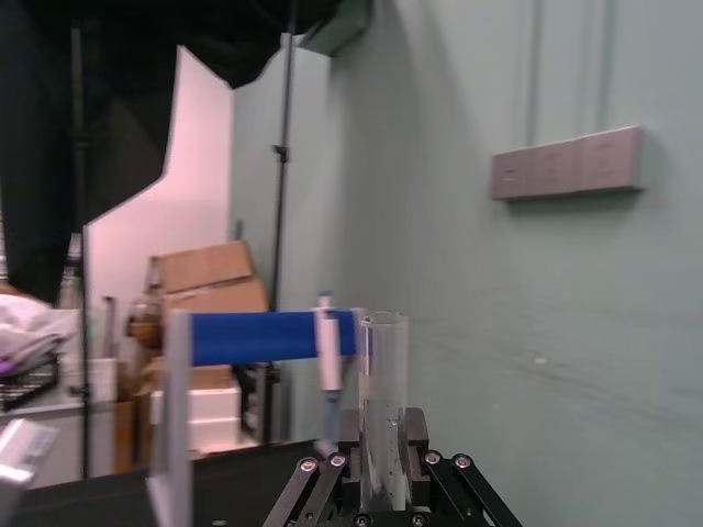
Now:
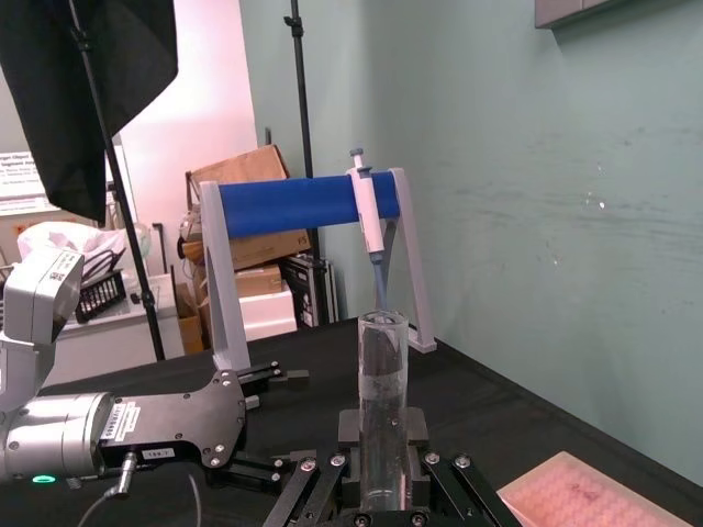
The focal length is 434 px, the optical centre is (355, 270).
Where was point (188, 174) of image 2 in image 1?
[153, 258]
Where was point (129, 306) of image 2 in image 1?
[62, 395]
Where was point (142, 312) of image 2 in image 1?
[76, 405]
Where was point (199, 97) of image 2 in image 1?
[178, 182]
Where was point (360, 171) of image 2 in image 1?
[326, 312]
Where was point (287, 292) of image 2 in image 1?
[233, 389]
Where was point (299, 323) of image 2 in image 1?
[242, 422]
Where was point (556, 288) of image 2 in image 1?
[497, 430]
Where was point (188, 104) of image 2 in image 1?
[165, 187]
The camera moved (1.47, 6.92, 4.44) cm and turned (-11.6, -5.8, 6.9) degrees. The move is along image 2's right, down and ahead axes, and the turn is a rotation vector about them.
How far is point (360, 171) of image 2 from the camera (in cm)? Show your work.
Same point in image 1: (326, 312)
Lens distortion: small
With the camera's turn undone = (326, 312) rotated by (11.6, 5.8, -6.9) degrees = (370, 224)
Parallax in y = 224 - 171 = 53 px
Pixels from centre = 224 - 270 = -46 px
Depth = (focal length · move down - pixels from centre · move ahead) / parallax = (434 · 6.92 - (-46) · 4.44) / 53 = (3003.28 - (-204.24)) / 53 = 3207.52 / 53 = 60.5 cm
